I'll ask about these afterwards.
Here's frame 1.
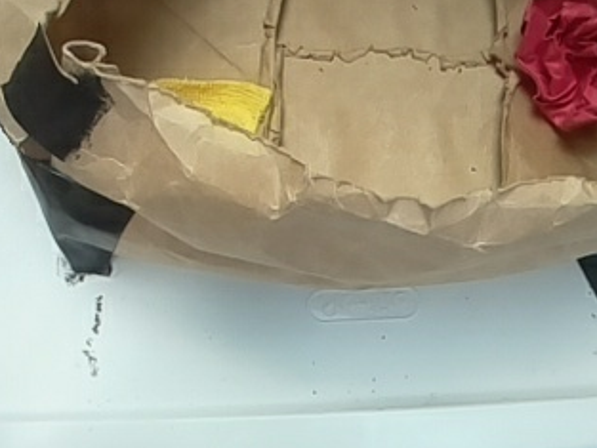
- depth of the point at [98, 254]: 27.3 centimetres.
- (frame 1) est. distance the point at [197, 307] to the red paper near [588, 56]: 19.7 centimetres.
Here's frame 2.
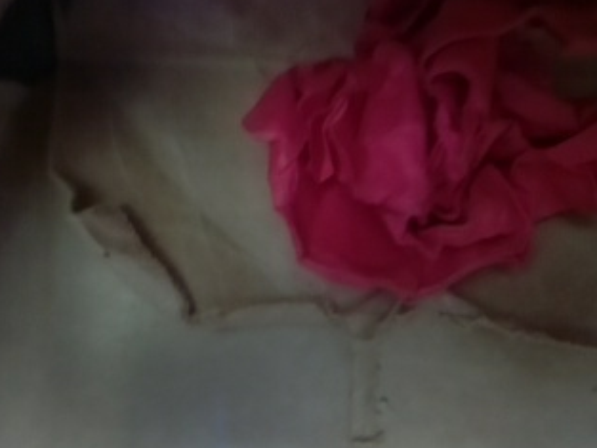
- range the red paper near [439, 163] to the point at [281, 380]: 5.7 centimetres.
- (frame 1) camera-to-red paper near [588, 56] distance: 26.9 centimetres.
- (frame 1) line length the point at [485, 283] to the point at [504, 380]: 4.3 centimetres.
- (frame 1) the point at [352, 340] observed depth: 27.3 centimetres.
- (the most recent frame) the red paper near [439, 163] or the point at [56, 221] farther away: The point at [56, 221].
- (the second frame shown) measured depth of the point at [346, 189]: 10.8 centimetres.
